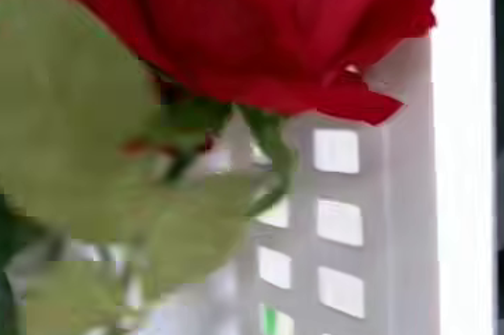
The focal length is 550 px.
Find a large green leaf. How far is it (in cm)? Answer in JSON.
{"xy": [49, 103], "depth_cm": 12.1}
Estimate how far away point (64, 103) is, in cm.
12.4
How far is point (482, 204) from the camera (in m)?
0.171
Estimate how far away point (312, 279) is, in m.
0.207
